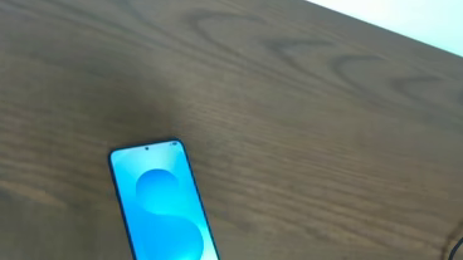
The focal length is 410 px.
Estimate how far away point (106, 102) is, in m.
0.408
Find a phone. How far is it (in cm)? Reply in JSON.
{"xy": [175, 254], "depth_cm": 36.8}
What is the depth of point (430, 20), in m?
0.620
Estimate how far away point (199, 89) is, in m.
0.457
